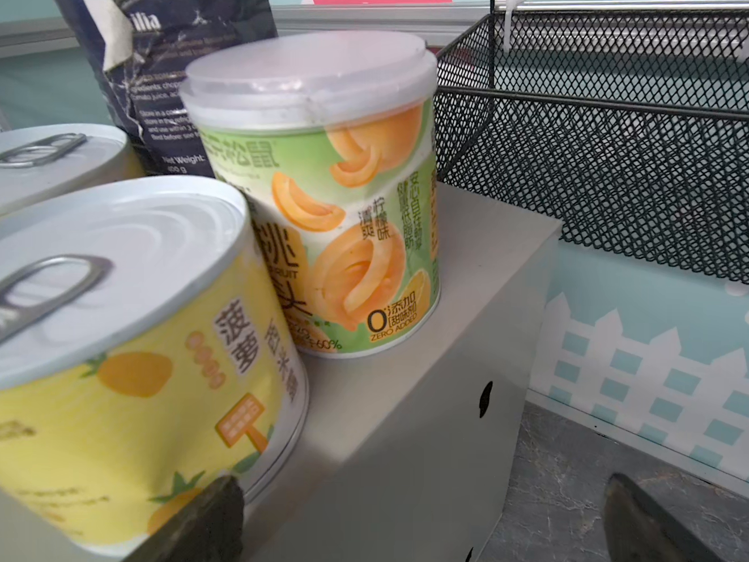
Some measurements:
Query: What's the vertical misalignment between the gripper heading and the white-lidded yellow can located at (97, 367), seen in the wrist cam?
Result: Up 0.045 m.
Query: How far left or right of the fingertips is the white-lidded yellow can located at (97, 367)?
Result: Left 0.057 m.
